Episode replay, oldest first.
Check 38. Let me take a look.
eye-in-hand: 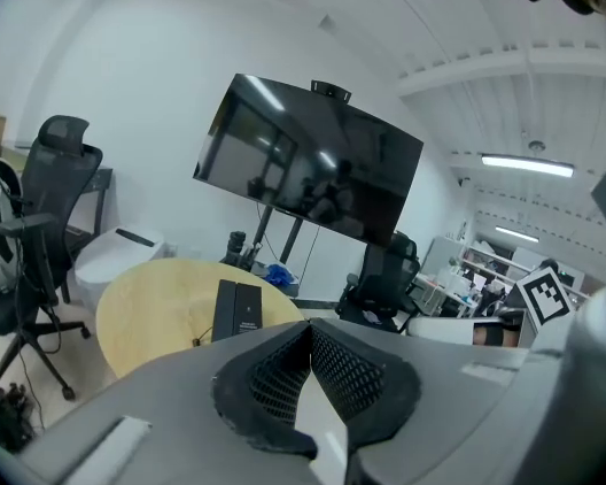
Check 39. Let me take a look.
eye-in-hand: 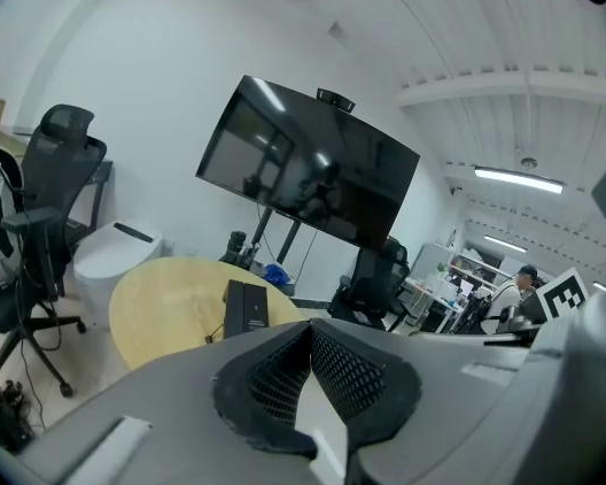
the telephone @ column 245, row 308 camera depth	422 millimeters
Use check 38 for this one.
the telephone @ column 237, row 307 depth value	392 millimeters
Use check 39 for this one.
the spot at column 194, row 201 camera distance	1088 millimeters
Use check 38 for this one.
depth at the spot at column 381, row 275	1360 millimeters
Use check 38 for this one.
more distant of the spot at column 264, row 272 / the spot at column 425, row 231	the spot at column 425, row 231
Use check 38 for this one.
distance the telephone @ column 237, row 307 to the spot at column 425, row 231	2894 millimeters
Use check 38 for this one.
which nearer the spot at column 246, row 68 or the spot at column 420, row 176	the spot at column 246, row 68
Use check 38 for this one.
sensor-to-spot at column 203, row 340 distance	331 millimeters
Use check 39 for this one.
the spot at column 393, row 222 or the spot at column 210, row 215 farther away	the spot at column 210, row 215
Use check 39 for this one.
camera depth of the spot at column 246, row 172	866 millimeters
